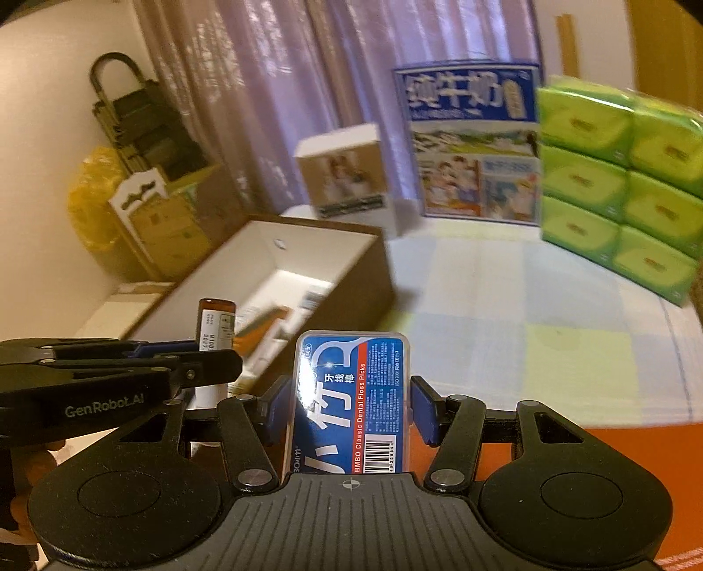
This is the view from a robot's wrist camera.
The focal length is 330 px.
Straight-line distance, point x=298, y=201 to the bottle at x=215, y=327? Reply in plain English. distance from point x=298, y=201 to the bottle at x=215, y=327 is roughly 67.5 inches
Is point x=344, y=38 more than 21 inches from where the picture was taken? yes
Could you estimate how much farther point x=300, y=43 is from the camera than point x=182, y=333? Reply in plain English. The camera's distance to point x=300, y=43 is greater than its distance to point x=182, y=333 by 25.5 inches.
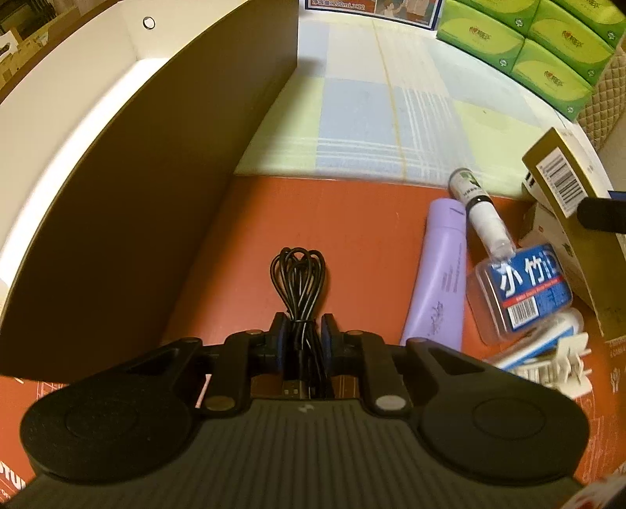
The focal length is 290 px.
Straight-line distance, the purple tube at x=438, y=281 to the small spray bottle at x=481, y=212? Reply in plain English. distance from the purple tube at x=438, y=281 to the small spray bottle at x=481, y=212 is roughly 2.3 inches
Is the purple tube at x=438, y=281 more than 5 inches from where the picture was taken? yes
